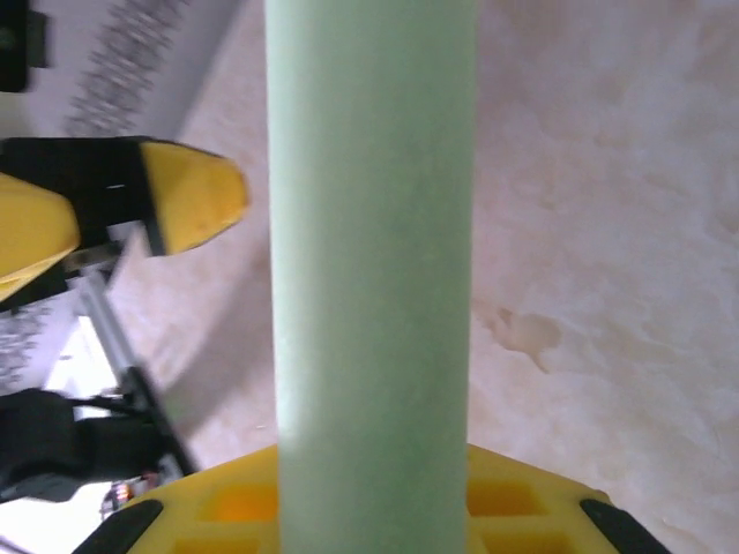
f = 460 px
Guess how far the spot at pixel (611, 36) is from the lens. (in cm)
26.3 centimetres
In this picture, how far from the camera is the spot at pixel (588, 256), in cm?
24.7 centimetres
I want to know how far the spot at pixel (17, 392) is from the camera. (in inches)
15.2 inches
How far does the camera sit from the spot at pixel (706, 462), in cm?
19.9 centimetres
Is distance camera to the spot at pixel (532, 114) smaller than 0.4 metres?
yes
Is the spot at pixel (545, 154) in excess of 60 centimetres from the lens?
no
